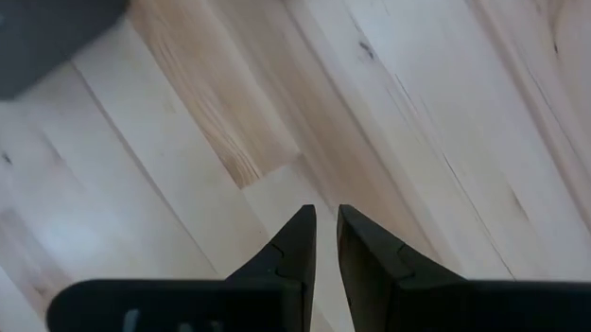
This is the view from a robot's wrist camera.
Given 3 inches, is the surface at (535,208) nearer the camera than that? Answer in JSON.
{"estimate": false}
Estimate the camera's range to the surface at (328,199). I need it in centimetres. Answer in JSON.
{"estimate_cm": 17.9}
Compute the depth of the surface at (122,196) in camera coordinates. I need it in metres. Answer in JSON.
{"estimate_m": 0.193}
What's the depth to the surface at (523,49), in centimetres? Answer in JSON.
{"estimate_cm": 15.3}
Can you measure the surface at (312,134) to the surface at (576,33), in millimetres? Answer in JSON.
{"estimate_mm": 141}
